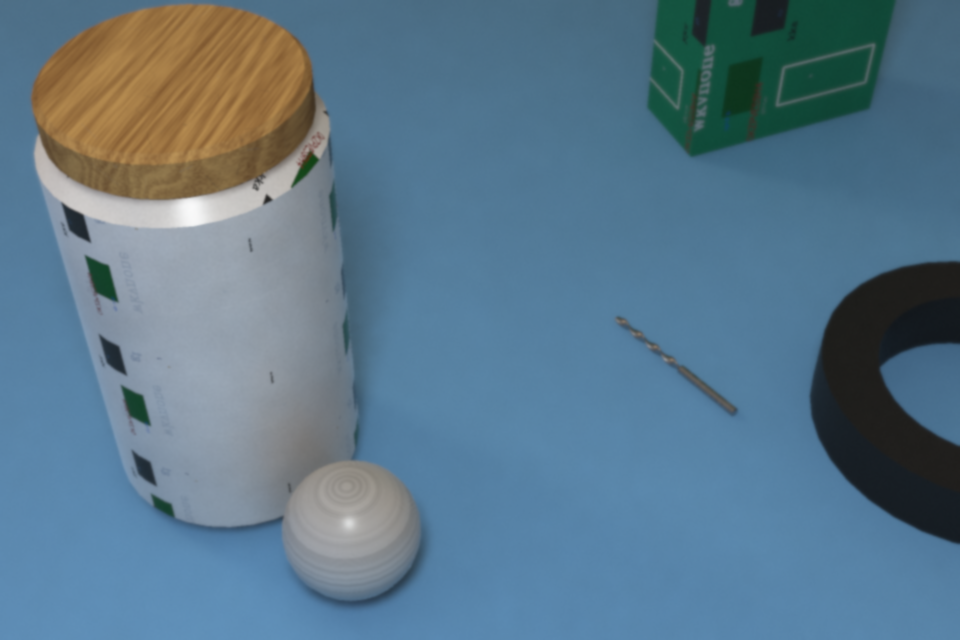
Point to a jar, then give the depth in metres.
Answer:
[202, 253], 0.353 metres

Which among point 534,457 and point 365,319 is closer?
point 534,457

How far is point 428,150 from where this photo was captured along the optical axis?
0.588 metres

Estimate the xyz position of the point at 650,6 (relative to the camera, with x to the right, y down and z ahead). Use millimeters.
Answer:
(86, -158, 674)

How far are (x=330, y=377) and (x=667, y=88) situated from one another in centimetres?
24.3

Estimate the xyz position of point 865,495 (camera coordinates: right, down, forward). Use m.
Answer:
(0.129, 0.059, 0.449)

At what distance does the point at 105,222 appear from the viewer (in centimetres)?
34.8

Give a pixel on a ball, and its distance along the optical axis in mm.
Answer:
(351, 530), 393 mm

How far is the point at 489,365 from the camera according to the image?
49.4cm

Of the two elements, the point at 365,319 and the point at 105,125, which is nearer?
the point at 105,125

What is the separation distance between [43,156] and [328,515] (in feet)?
0.425

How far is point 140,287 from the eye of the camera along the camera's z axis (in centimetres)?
36.2

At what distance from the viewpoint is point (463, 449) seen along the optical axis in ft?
1.526

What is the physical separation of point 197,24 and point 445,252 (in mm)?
183

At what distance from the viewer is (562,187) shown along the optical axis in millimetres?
569

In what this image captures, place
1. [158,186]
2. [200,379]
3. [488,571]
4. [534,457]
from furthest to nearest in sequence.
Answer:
[534,457]
[488,571]
[200,379]
[158,186]

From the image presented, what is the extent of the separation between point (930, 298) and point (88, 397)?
0.306m

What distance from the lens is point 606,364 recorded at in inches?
19.46

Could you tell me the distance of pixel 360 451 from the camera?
0.465 meters
